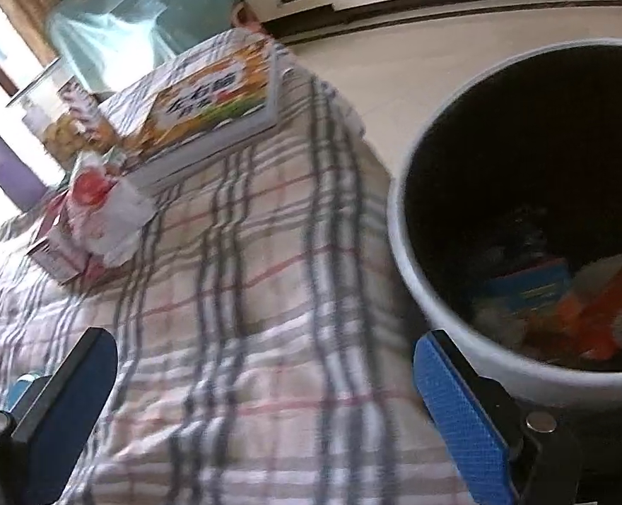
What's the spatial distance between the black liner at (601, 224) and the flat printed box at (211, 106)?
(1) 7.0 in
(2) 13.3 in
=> 2
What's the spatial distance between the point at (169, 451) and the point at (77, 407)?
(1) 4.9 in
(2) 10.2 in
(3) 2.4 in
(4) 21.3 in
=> 1
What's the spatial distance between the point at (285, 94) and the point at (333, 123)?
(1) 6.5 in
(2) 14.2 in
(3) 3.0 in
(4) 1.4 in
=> 3
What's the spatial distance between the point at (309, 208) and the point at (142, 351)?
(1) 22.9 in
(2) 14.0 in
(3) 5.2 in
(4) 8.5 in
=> 3
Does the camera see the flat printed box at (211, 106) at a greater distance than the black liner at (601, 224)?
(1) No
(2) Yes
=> 2
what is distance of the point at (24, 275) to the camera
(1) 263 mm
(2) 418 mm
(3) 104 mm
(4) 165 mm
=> 2
